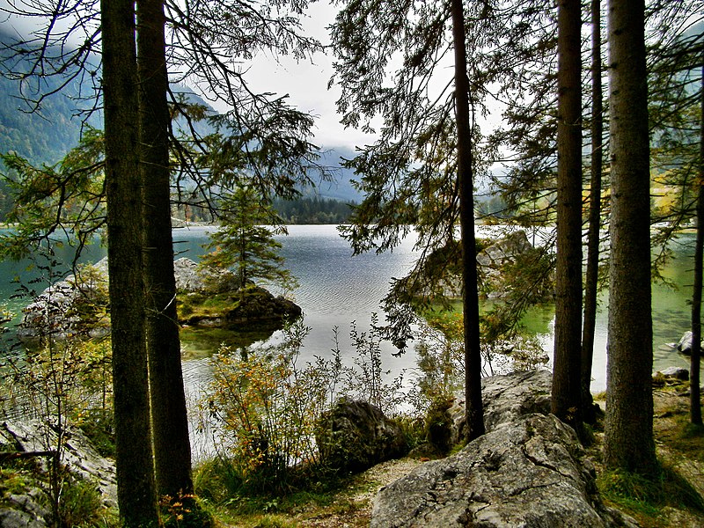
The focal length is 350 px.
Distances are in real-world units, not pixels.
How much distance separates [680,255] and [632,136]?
39.4 m

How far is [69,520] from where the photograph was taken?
249 cm

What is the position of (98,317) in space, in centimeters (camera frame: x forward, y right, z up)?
(451, -323, -68)

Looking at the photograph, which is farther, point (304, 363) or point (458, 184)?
point (304, 363)

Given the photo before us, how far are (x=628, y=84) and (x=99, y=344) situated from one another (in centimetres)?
844

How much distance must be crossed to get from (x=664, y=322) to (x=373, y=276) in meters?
18.2

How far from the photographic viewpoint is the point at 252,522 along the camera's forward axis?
3637 millimetres

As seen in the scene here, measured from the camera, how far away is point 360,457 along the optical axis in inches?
199

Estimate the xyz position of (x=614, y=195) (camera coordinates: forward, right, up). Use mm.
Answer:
(3379, 2509, 651)

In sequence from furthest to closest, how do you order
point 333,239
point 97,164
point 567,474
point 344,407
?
point 333,239, point 344,407, point 97,164, point 567,474

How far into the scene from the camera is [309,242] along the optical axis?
2463 inches

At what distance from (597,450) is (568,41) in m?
5.18

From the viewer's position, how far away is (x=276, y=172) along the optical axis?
3.99m

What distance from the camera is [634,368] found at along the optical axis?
335 cm

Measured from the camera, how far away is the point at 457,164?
4.88 m

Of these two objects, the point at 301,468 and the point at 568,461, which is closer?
the point at 568,461

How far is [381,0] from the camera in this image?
4.79m

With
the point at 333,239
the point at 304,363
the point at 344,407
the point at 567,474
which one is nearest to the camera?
the point at 567,474

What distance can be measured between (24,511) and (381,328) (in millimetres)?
4268

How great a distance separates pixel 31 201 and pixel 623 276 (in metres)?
5.72

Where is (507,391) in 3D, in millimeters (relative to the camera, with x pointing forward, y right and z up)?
(5855, 2571, -2105)

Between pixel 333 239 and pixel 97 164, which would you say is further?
pixel 333 239

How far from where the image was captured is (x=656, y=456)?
343 cm
